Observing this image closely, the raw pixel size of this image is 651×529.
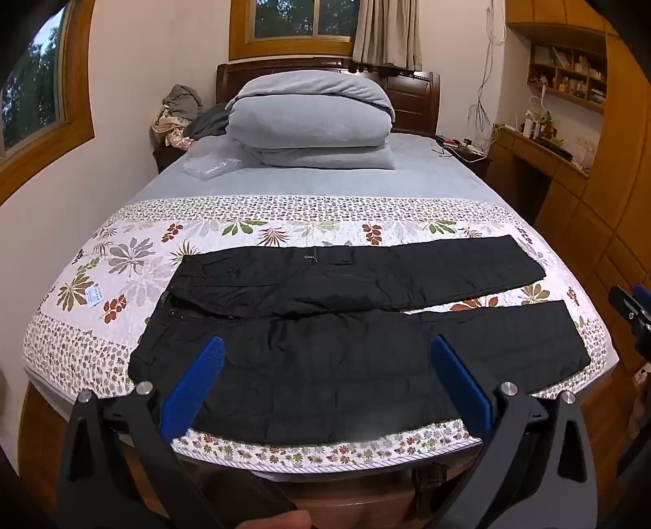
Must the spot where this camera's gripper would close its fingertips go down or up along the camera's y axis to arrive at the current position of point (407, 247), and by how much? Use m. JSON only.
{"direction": "up", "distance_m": 0.084}

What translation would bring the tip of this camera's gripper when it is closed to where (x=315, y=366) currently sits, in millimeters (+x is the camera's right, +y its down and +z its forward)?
(-16, 107, 209)

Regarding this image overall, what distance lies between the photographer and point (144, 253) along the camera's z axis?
0.535 m

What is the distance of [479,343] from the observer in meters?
0.380

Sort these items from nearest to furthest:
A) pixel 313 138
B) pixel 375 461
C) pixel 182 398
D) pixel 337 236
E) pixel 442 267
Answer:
pixel 182 398 → pixel 375 461 → pixel 442 267 → pixel 337 236 → pixel 313 138

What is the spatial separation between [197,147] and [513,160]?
234.2 cm

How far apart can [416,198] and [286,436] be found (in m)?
0.817

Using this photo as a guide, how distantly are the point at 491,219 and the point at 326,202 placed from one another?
0.586 meters

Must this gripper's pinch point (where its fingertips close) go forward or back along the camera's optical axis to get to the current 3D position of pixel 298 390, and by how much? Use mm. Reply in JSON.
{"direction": "forward", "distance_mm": 184}

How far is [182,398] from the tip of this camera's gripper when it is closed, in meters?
0.081

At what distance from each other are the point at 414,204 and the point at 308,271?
495mm

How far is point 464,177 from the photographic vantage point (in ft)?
3.443

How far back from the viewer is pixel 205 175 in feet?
2.911

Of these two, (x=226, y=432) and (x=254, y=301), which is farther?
(x=254, y=301)

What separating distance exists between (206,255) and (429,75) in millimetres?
2037

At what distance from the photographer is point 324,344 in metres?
0.365

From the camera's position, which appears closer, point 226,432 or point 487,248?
point 226,432

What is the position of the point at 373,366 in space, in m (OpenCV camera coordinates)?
(0.071, 0.148, 0.350)

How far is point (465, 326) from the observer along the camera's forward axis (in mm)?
408

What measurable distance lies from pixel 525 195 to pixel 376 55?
1764 millimetres

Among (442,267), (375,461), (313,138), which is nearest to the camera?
(375,461)

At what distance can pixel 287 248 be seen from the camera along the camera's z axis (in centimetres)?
58.9

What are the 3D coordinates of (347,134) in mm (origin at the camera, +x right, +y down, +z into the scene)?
(83, -531, 900)

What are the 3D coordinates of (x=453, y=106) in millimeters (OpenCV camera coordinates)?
(1080, -1368, 1594)

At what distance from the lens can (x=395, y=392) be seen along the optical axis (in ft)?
1.050

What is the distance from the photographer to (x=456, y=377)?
0.271 feet

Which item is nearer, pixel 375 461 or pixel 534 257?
pixel 375 461
